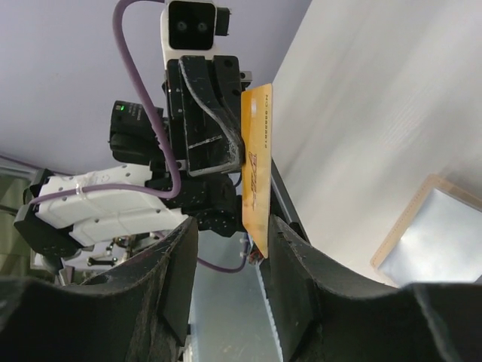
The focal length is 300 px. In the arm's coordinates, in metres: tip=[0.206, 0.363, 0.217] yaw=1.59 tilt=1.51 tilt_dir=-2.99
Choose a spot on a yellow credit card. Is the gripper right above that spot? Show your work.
Yellow credit card: pixel (257, 101)
Where the gripper would land: (460, 268)
Offset right in the image ≈ 0.033 m, ignoring height (the point only appears left of the landing spot because of the viewpoint)
Offset up in the image ≈ 0.053 m
Image right, in the arm's axes = (cos(yaw), sin(yaw)) = (cos(1.59), sin(1.59)) = (-0.019, 1.000)
Image up, in the arm's axes = (-sin(yaw), cos(yaw)) = (-1.000, -0.019)
Move = offset right × image right + offset up × image up = 0.033 × (-0.019, 1.000) + 0.053 × (-1.000, -0.019) = (-0.054, 0.032) m
Goal = tip + move = (0.206, 0.363) + (-0.054, 0.032) = (0.152, 0.395) m
Distance to move = √((-0.054)² + 0.032²) = 0.063 m
Lined up (within 0.02 m)? 0.063 ≥ 0.02, so no
